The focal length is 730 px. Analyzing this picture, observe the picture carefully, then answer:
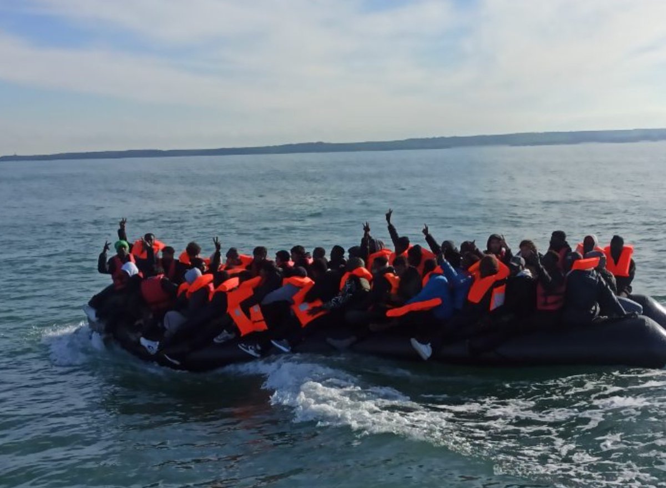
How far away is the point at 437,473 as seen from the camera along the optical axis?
6797mm

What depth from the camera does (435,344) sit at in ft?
30.2

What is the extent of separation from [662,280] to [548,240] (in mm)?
6933

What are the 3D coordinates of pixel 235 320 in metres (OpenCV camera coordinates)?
(-1.29, 1.02, 9.70)

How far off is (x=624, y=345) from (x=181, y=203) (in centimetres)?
3267

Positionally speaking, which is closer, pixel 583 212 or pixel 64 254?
pixel 64 254

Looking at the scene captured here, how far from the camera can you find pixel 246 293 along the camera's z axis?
970 cm

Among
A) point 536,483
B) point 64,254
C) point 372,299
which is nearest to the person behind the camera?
point 536,483

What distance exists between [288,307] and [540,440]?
3.83m

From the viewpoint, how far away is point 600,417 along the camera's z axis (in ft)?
25.5

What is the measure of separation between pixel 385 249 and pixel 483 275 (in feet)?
9.15

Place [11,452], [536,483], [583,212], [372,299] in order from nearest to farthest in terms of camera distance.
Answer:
[536,483] < [11,452] < [372,299] < [583,212]

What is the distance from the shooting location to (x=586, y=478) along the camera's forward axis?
21.3 feet

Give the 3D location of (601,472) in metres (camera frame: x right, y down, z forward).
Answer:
(2.41, 2.05, 6.57)

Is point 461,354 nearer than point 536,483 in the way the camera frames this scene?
No

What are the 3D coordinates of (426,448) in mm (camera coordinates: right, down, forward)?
(923, 2013, 7234)

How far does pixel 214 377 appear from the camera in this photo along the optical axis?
9.92 meters

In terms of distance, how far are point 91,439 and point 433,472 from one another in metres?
3.90

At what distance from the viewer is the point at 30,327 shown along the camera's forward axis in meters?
13.3

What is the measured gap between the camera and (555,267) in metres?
8.75

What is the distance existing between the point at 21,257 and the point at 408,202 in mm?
20088

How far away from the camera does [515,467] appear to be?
6.75m
